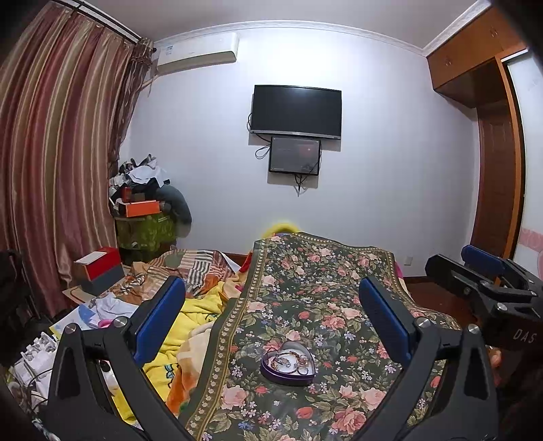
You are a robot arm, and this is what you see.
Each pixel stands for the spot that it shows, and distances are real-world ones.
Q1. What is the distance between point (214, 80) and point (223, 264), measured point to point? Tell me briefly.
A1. Roughly 1.61 meters in a straight line.

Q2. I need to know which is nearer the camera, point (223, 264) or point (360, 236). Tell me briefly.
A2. Should be point (223, 264).

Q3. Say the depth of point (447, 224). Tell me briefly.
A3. Close to 1.62 meters.

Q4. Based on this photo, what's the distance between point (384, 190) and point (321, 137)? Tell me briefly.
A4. About 0.72 meters apart.

